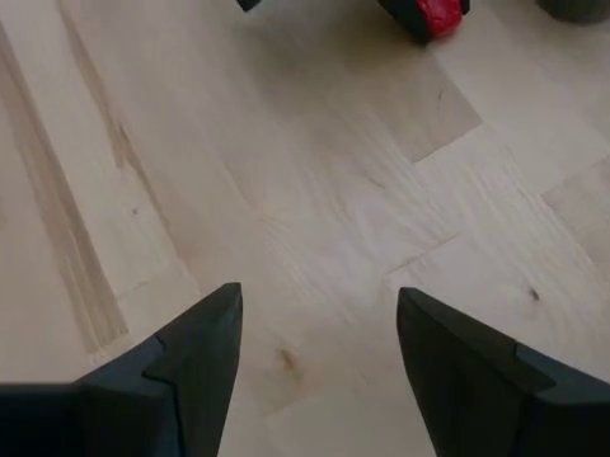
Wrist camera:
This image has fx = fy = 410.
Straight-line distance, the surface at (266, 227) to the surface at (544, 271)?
148 millimeters

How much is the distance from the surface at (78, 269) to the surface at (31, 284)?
31 millimeters

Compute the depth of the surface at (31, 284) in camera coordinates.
239 millimeters

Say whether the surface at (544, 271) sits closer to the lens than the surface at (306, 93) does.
Yes

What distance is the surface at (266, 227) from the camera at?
235 millimeters

